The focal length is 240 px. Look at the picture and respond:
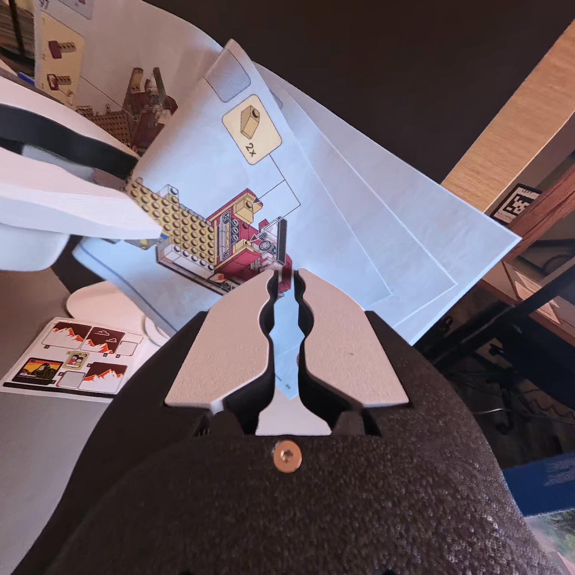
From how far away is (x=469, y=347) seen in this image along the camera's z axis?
110.8 centimetres

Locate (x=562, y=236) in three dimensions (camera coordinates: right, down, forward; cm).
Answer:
(354.8, -65.8, 310.8)

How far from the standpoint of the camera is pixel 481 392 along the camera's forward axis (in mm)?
1661

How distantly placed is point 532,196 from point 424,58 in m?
2.639

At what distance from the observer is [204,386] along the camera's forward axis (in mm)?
67

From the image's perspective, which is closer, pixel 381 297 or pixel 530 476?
pixel 381 297

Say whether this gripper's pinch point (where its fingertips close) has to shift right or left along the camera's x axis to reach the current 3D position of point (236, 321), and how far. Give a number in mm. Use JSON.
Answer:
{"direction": "left", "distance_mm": 19}

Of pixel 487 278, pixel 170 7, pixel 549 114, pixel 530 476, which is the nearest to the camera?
pixel 549 114

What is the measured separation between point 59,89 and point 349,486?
323mm

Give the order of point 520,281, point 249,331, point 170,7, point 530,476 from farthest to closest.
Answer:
point 520,281
point 530,476
point 170,7
point 249,331

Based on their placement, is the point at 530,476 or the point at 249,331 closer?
the point at 249,331

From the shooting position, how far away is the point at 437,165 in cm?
12.2

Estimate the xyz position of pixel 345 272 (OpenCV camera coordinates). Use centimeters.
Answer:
(3.3, -0.8, 13.8)

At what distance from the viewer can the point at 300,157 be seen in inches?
5.04

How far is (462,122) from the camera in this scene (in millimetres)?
116

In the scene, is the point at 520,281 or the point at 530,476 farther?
the point at 520,281

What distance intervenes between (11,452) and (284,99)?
317 millimetres

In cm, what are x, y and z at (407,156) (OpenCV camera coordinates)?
(6.2, -6.8, 12.5)

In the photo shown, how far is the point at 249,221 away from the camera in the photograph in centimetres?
13.5

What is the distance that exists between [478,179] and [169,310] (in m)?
0.178

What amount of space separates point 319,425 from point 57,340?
30.9cm

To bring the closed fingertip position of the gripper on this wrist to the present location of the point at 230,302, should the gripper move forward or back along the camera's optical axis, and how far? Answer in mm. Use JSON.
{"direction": "back", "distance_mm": 44}

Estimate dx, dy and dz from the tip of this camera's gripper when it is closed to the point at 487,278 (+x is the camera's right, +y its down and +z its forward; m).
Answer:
(0.938, -0.033, 0.985)

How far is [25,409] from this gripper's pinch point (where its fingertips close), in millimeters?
261

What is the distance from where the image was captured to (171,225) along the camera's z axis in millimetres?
128

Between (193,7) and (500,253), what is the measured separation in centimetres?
23.4

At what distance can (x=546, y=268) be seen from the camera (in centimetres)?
313.0
